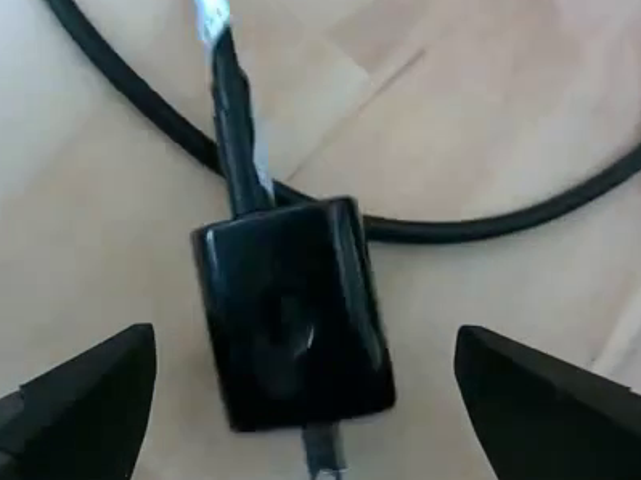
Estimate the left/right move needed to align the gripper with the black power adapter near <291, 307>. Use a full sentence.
The sideways correction needed to align the end effector with the black power adapter near <291, 307> is 0.4 centimetres left.

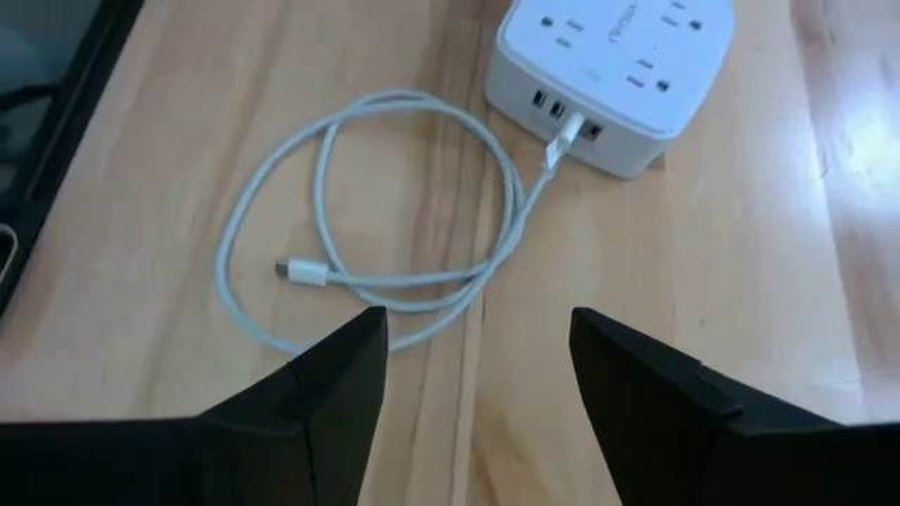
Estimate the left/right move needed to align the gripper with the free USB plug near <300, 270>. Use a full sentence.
The sideways correction needed to align the end effector with the free USB plug near <300, 270> is 7.7 centimetres left.

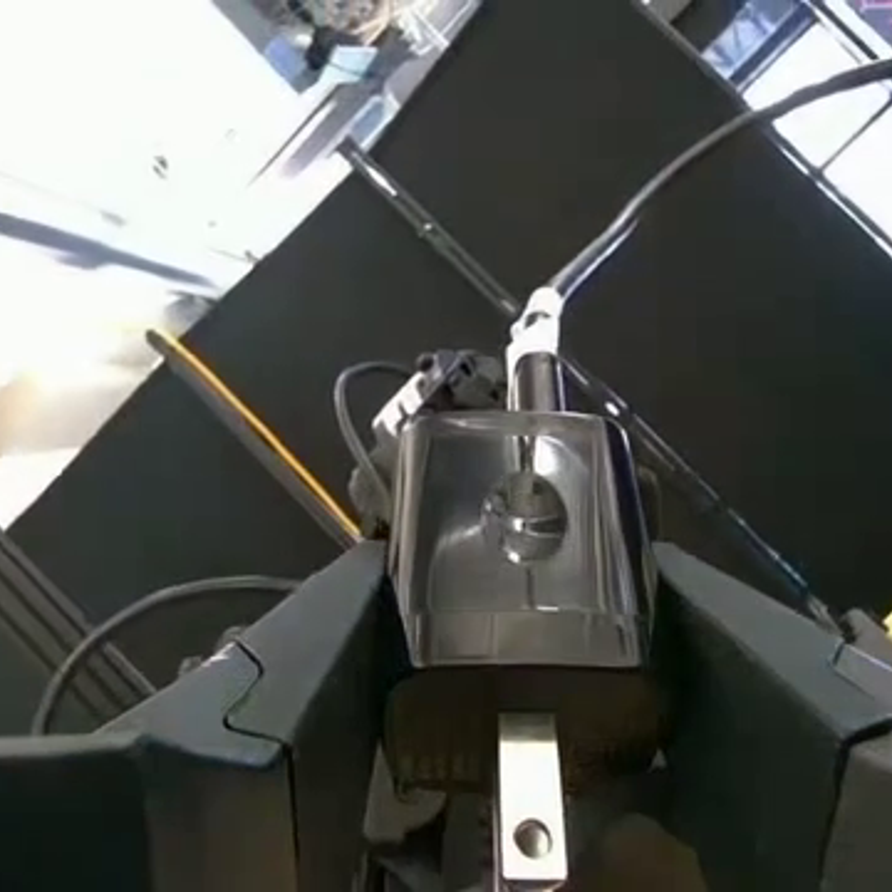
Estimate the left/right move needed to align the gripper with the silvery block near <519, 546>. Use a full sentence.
The sideways correction needed to align the end effector with the silvery block near <519, 546> is 0.3 centimetres left.

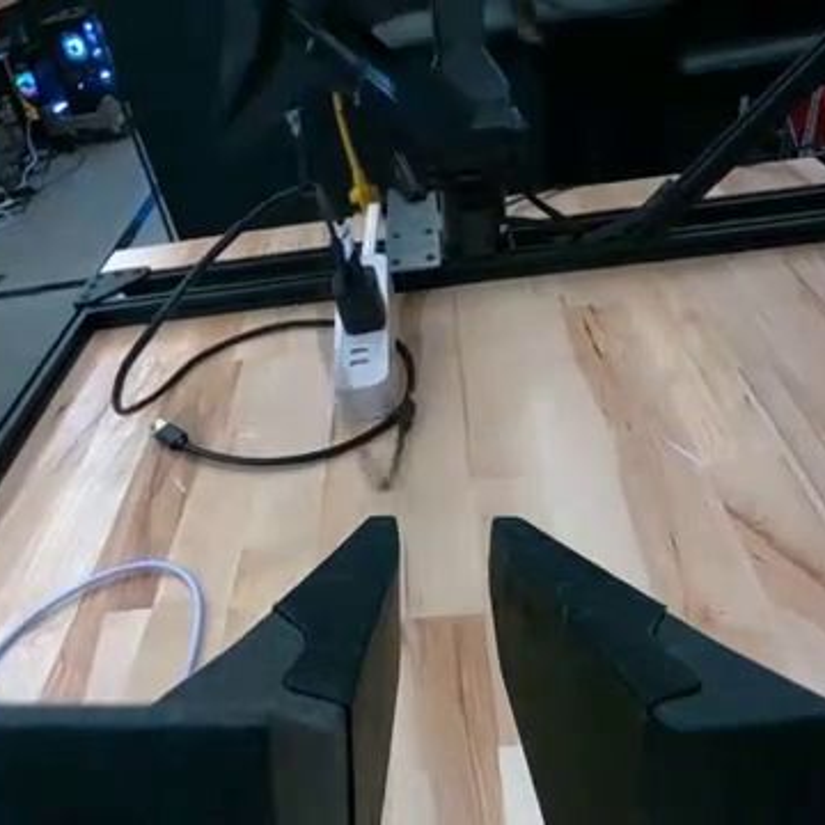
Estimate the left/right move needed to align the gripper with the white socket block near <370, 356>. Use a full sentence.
The sideways correction needed to align the end effector with the white socket block near <370, 356> is 1.7 centimetres left.

